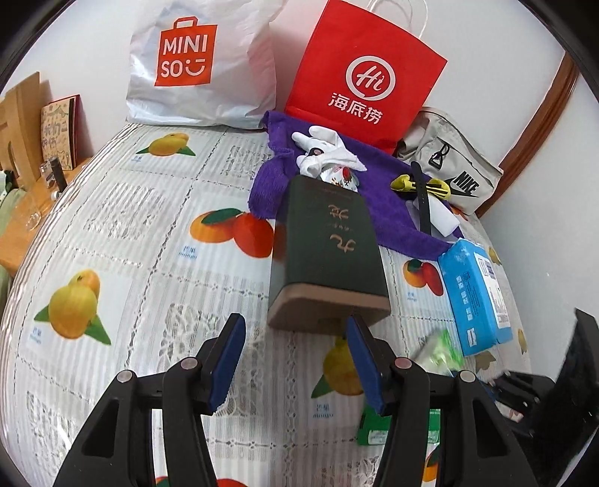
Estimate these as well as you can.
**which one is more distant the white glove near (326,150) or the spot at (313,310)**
white glove near (326,150)

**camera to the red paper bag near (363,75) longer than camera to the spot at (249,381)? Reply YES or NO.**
YES

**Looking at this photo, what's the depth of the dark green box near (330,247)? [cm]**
15.7

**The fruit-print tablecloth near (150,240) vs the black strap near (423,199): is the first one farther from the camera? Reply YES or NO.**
NO

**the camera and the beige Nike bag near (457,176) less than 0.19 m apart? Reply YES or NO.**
NO

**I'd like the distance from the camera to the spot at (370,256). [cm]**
16.6

